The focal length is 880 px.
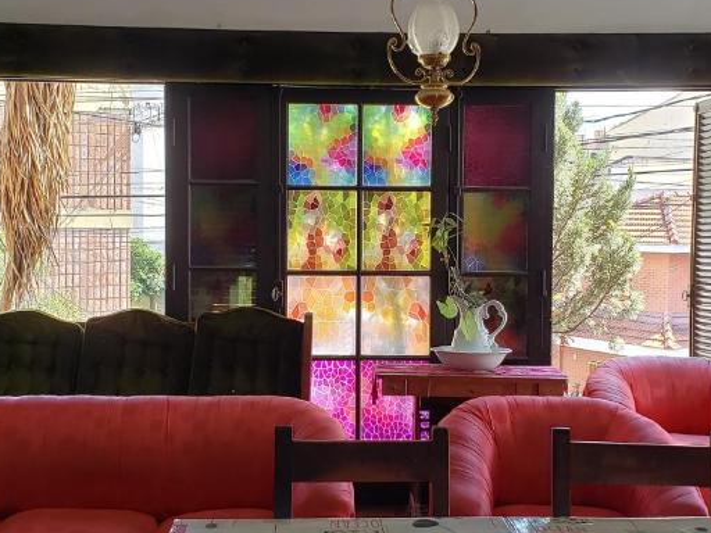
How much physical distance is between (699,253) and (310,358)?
251 cm

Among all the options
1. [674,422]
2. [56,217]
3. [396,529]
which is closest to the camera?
[396,529]

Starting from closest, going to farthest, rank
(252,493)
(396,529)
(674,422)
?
(396,529)
(252,493)
(674,422)

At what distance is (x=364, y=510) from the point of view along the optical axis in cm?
441

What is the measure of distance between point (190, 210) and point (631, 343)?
5.46m

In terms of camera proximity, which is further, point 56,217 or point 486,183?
point 56,217

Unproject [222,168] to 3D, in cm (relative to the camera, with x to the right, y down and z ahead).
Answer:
(-69, -51, 458)

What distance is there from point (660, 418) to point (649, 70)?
177 centimetres

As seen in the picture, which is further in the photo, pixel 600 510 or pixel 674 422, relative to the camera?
pixel 674 422

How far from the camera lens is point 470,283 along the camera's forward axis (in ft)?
15.1

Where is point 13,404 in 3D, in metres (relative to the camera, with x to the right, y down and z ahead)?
(-1.23, 0.50, 3.20)

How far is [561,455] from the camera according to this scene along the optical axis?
2256 mm

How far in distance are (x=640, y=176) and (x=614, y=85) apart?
173 inches

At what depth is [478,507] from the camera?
2.80 meters

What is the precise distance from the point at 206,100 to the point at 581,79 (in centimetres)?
193

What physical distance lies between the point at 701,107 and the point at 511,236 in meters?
1.53

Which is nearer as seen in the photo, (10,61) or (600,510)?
(600,510)

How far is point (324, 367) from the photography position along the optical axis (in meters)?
4.62

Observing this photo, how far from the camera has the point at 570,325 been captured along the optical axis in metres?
8.06

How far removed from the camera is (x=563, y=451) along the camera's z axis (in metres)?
2.25

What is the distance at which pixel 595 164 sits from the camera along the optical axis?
7.70m

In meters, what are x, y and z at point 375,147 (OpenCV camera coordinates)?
(0.11, -0.62, 4.58)

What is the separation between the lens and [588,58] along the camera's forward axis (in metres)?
4.48
